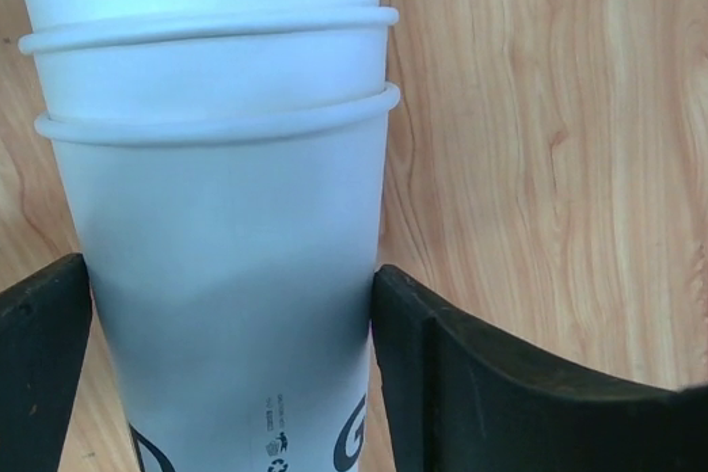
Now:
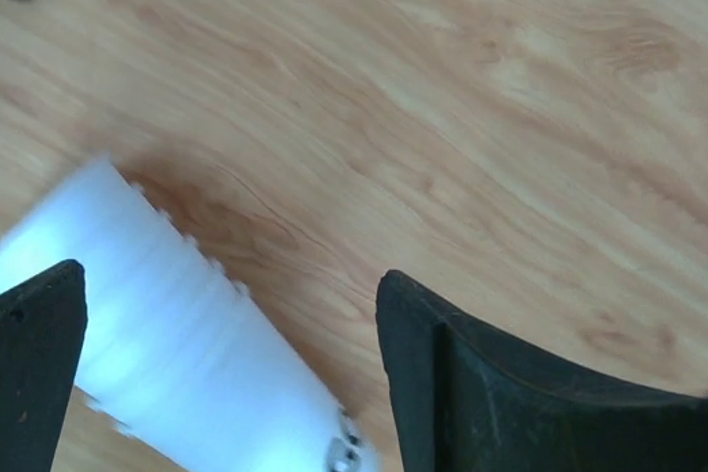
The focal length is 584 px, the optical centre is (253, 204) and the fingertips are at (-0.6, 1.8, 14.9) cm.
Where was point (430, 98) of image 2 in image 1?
[637, 46]
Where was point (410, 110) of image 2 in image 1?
[611, 48]
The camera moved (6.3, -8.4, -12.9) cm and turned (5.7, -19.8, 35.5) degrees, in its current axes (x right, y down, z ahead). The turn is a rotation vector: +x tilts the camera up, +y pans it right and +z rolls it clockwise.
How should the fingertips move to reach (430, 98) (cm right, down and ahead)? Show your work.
In image 1: (637, 46)
Lens distortion: small
With the camera's turn undone = (637, 46) rotated by (-5.7, 19.8, -35.5) degrees = (760, -244)
Shift in y = -244 - 98 = -342 px
Pixels from centre = -244 - 204 = -448 px
Depth = (focal length * move down - pixels from centre * move ahead) / shift = (584 * (-8.4) - (-448) * (-12.9)) / (-342) = (-4905.6 - 5779.2) / (-342) = -10684.8 / (-342) = 31.2 cm
Right of the camera = (x - centre x) * depth / focal length = (430 - 253) * 31.2 / 584 = 9.5 cm
Down from the camera = (y - centre y) * depth / focal length = (98 - 204) * 31.2 / 584 = -5.7 cm
Offset = (right, down, depth) - fingertips = (9.5, -5.7, 31.2) - (-0.6, 1.8, 14.9) = (10.1, -7.5, 16.3) cm
Would the fingertips close on that exact spot? no
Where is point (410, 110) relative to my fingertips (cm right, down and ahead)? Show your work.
In image 1: (611, 48)
Lens distortion: small
With the camera's turn undone = (611, 48) rotated by (-5.7, 19.8, -35.5) degrees = (730, -217)
Shift in y = -217 - 110 = -327 px
Pixels from centre = -217 - 204 = -421 px
Depth = (focal length * move down - pixels from centre * move ahead) / shift = (584 * (-8.4) - (-421) * (-12.9)) / (-327) = (-4905.6 - 5430.9) / (-327) = -10336.5 / (-327) = 31.6 cm
Right of the camera = (x - centre x) * depth / focal length = (410 - 253) * 31.6 / 584 = 8.5 cm
Down from the camera = (y - centre y) * depth / focal length = (110 - 204) * 31.6 / 584 = -5.1 cm
Offset = (right, down, depth) - fingertips = (8.5, -5.1, 31.6) - (-0.6, 1.8, 14.9) = (9.1, -6.9, 16.7) cm
Would the fingertips close on that exact spot? no
